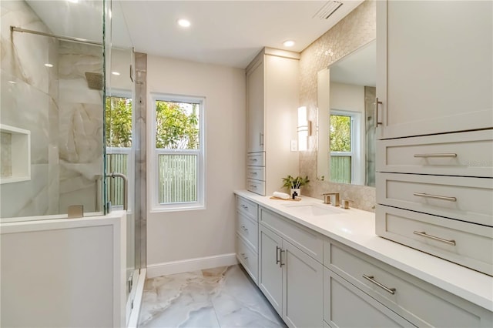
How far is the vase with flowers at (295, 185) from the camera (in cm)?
232.2
